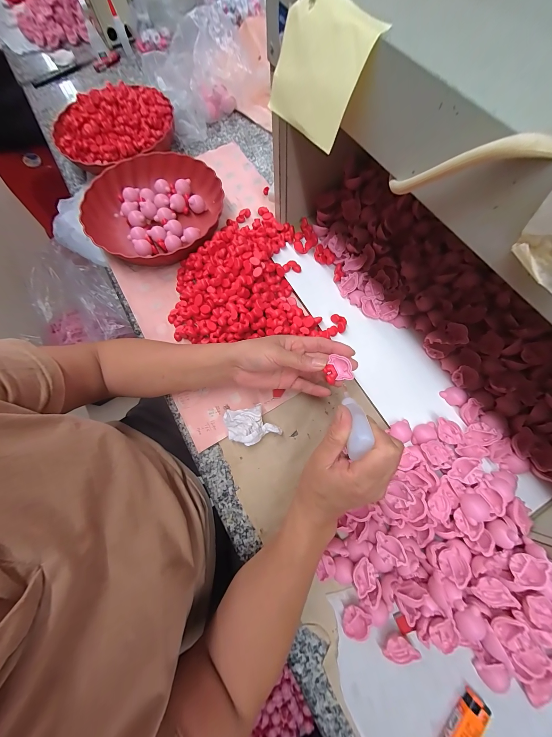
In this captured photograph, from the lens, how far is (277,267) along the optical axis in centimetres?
40.6

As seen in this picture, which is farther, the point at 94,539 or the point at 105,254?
the point at 105,254

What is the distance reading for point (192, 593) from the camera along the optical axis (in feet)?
0.858

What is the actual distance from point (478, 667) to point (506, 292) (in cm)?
46.7

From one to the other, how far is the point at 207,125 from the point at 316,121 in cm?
51.6

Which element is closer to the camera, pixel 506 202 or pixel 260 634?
pixel 506 202

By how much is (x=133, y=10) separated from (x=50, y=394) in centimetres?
101.0

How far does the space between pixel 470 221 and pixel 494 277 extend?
0.912ft

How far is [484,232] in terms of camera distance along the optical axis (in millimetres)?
165

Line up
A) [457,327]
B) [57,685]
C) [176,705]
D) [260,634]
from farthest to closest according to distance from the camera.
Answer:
[457,327], [260,634], [176,705], [57,685]

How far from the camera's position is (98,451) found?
24.8 cm

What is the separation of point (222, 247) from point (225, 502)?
383 millimetres

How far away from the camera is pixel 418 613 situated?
0.274 metres

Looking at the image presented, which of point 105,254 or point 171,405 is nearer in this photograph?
point 171,405

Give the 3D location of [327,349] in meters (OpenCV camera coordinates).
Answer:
(0.066, -0.024, 0.313)

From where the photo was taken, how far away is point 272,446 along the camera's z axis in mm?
349

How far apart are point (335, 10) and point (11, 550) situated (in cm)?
43.5

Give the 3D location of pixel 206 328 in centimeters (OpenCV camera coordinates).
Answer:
(-10.8, -6.1, 37.9)

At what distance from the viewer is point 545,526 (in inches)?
11.04

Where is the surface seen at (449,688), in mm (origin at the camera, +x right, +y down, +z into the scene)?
(187, 344, 265)

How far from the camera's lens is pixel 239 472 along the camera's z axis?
1.118 ft

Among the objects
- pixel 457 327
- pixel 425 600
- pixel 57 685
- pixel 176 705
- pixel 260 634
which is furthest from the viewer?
pixel 457 327

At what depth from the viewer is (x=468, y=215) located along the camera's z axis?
0.169 m
